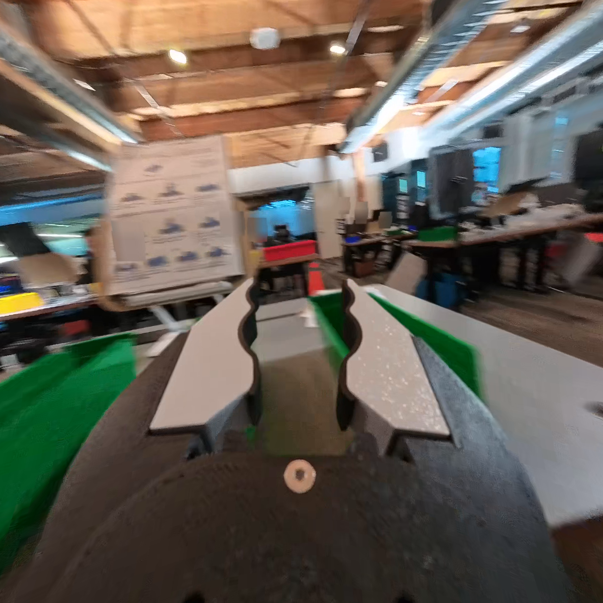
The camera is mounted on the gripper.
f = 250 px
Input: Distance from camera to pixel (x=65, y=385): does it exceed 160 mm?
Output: Yes.
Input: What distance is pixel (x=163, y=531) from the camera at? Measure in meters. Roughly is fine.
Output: 0.04 m.
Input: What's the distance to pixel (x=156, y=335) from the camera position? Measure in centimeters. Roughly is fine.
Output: 74 cm.
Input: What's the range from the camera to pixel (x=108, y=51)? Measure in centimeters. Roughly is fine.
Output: 244 cm.
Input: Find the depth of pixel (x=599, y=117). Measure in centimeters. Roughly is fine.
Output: 463 cm.
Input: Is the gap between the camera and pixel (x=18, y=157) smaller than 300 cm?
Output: No.
